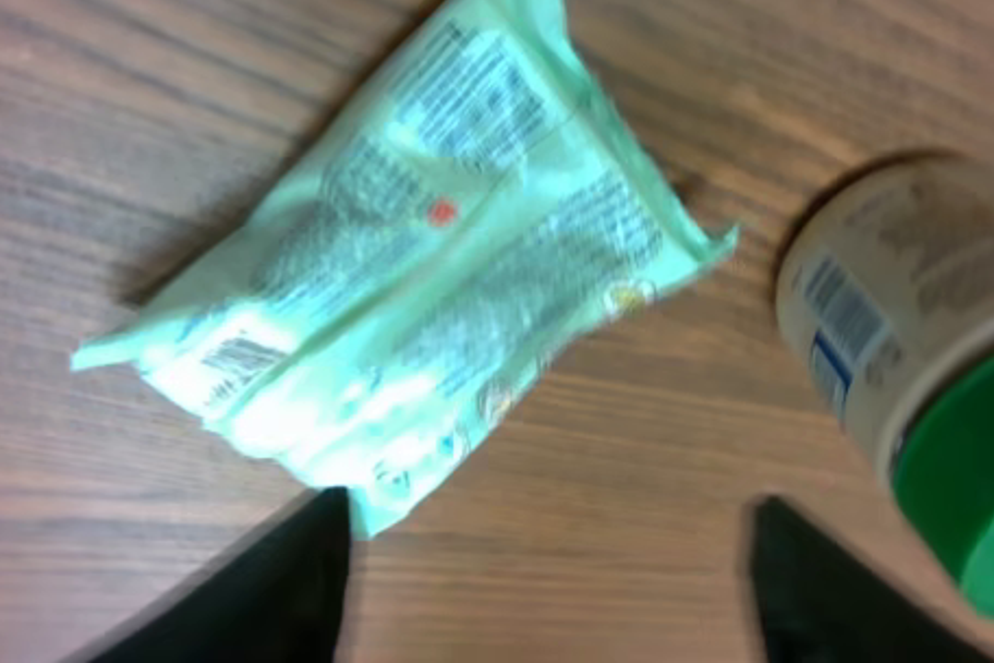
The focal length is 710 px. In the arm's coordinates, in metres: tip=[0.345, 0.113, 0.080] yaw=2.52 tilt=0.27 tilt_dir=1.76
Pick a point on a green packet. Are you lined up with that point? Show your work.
Green packet: at (474, 225)
Spot straight below the gripper: (493, 267)
Offset right in the image ≈ -0.003 m
Offset up in the image ≈ 0.010 m
Image right, in the arm's axes = (cos(yaw), sin(yaw)) = (cos(2.52), sin(2.52)) = (-0.813, 0.582)
Image up, in the arm's axes = (-sin(yaw), cos(yaw)) = (-0.582, -0.813)
Move = offset right × image right + offset up × image up = -0.003 × (-0.813, 0.582) + 0.010 × (-0.582, -0.813) = (-0.003, -0.010) m
Goal = tip + move = (0.345, 0.113) + (-0.003, -0.010) = (0.342, 0.103) m
Distance to move = √((-0.003)² + (-0.010)²) = 0.010 m
Lined up (within 0.02 m)? 0.010 < 0.02, so yes
